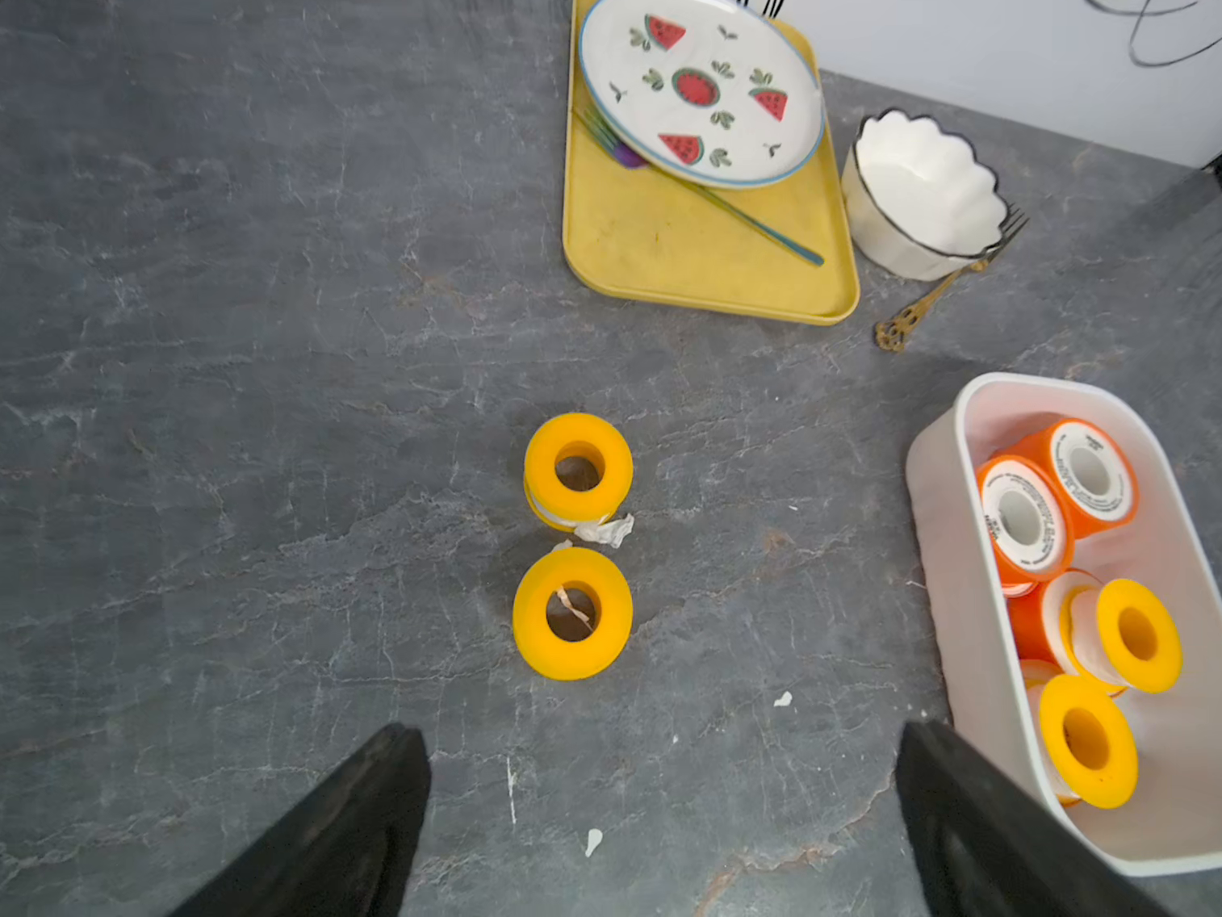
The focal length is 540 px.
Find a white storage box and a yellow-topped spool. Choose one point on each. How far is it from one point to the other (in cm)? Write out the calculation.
White storage box: pixel (1200, 818), depth ≈ 29.3 cm
Yellow-topped spool: pixel (576, 434), depth ≈ 29.7 cm
Offset in the image plane ≈ 39.2 cm
Depth offset = 29.7 - 29.3 = 0.4 cm
Distance = √(offset in the image plane² + depth offset²) = √(39.2² + 0.4²) = 39.2 cm
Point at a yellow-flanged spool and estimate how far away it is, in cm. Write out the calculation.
Location: (571, 568)
Opposite edges: (513, 613), (632, 613)
Span in the image = 632 - 513 = 119 px
Physical span ≈ 5.7 cm
Distance = focal length × physical span / span in the image = 540 × 5.7 / 119 = 25.9 cm
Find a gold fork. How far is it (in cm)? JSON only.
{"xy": [893, 329], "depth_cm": 41.8}
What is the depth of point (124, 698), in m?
0.229
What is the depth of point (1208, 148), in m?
0.653
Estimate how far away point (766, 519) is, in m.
0.335
